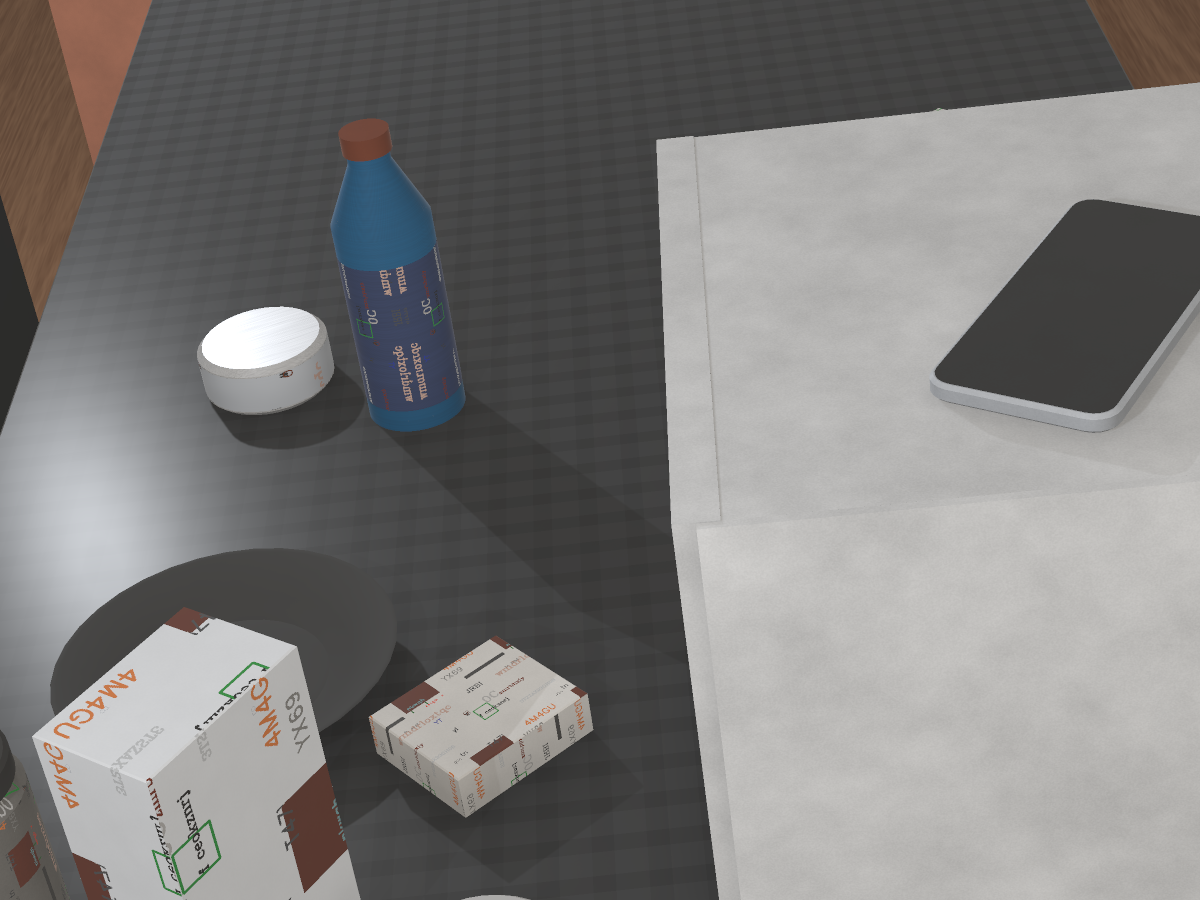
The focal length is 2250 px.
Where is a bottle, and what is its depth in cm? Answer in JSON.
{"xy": [394, 287], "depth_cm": 135.0}
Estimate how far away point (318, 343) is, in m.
1.446
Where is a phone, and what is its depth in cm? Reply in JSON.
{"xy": [1081, 319], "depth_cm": 84.9}
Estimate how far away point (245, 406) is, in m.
1.437
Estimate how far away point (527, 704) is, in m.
1.134
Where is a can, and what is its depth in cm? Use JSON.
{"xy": [265, 360], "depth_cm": 143.1}
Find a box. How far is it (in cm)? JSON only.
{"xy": [481, 725], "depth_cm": 112.5}
